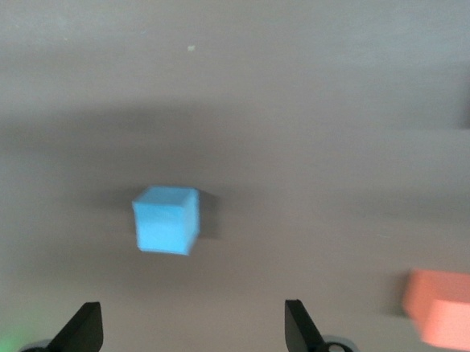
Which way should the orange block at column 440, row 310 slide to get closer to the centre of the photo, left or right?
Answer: left
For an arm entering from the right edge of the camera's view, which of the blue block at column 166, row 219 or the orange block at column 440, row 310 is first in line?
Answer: the orange block
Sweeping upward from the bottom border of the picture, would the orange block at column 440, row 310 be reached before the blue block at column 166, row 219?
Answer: yes
